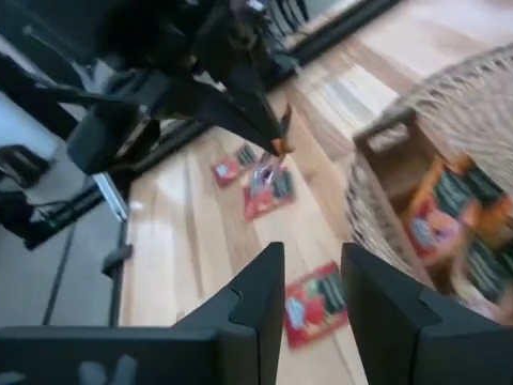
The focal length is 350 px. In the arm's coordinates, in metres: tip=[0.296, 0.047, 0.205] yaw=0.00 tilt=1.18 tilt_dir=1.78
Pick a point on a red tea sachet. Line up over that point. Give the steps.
Red tea sachet: at (315, 314)
Where the gripper would land: below the picture
Gap right in the picture: about -0.084 m
Gap up in the picture: about 0.089 m
Picture right, in the arm's axes = (cos(yaw), sin(yaw)) = (cos(0.00), sin(0.00)) = (1.000, 0.000)
Picture up, in the arm's axes = (-sin(yaw), cos(yaw)) = (0.000, 1.000)
Move = gap right * picture right + gap up * picture up = -0.084 * (1.000, 0.000) + 0.089 * (0.000, 1.000) = (-0.084, 0.089) m
New position = tip + move = (0.296, 0.047) + (-0.084, 0.089) = (0.212, 0.136) m
Distance to move = sqrt((-0.084)^2 + 0.089^2) = 0.122 m
Lined up to begin with (within 0.02 m)? 0.122 >= 0.02, so no
